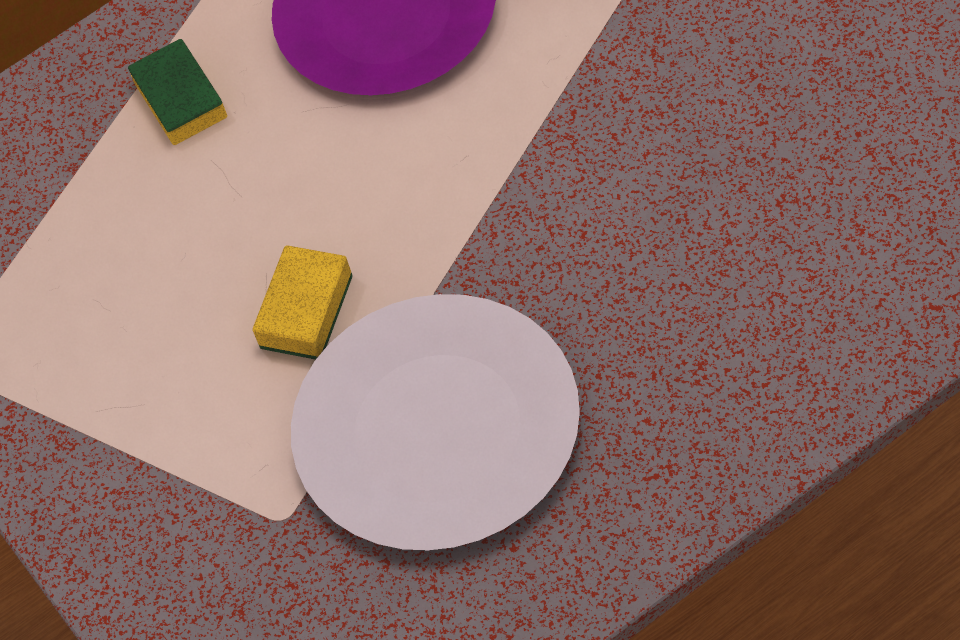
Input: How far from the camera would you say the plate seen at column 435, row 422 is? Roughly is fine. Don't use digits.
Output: two hundred fifty-two centimetres
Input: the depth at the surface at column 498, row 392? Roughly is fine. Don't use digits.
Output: two hundred fifty-three centimetres
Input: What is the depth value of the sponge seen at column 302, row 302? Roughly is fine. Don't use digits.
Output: two hundred fifty-seven centimetres
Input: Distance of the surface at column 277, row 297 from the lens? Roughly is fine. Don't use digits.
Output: two hundred fifty-eight centimetres
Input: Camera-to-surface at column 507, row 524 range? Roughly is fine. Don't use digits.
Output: two hundred forty-four centimetres
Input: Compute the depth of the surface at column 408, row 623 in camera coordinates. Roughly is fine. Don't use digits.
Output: two hundred forty-three centimetres
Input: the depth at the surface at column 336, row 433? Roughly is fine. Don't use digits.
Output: two hundred fifty-three centimetres
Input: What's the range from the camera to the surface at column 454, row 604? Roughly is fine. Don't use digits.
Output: two hundred forty-three centimetres
